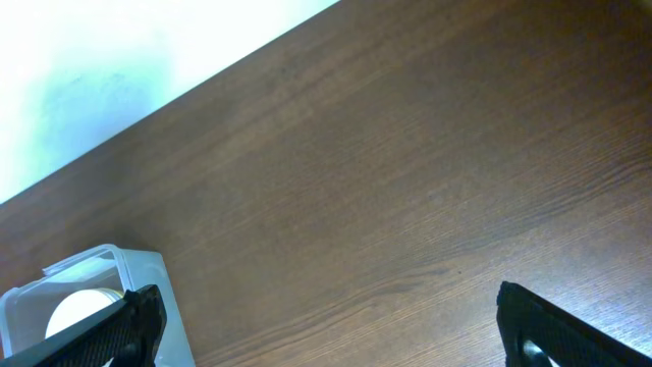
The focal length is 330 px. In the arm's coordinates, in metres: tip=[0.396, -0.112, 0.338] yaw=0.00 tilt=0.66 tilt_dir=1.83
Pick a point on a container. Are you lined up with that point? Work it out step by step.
Container: at (137, 265)
Spot straight below the gripper: (376, 264)
Error right in the picture ≈ -0.303 m
Error up in the picture ≈ -0.004 m
Picture right, in the arm's axes = (cos(yaw), sin(yaw)) = (cos(0.00), sin(0.00)) = (1.000, 0.000)
Picture up, in the arm's axes = (-sin(yaw), cos(yaw)) = (0.000, 1.000)
Move = error right · picture right + error up · picture up = -0.303 · (1.000, 0.000) + (-0.004) · (0.000, 1.000) = (-0.303, -0.004) m
Target = tip + move = (0.396, -0.112) + (-0.303, -0.004) = (0.093, -0.116) m
Distance to move = √((-0.303)² + (-0.004)²) = 0.303 m
Lined up (within 0.02 m)? 0.303 ≥ 0.02, so no
